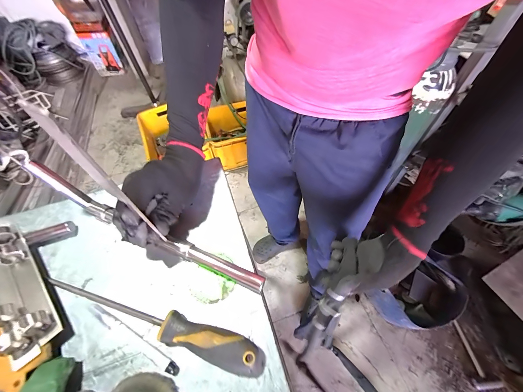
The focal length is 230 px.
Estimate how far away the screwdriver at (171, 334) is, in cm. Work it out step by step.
Edge pixels: (50, 279), (265, 365)
True size across the view ≈ 27.1 cm
Size in the image = √((265 − 50)² + (365 − 279)²) = 232 px
Distance = focal length × true size ÷ size in the image = 230 × 27.1 ÷ 232 = 26.9 cm
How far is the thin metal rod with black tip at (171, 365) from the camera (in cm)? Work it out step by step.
Edge pixels: (93, 306), (178, 373)
True size across the view ≈ 12.5 cm
Size in the image = √((178 − 93)² + (373 − 306)²) = 108 px
Distance = focal length × true size ÷ size in the image = 230 × 12.5 ÷ 108 = 26.6 cm
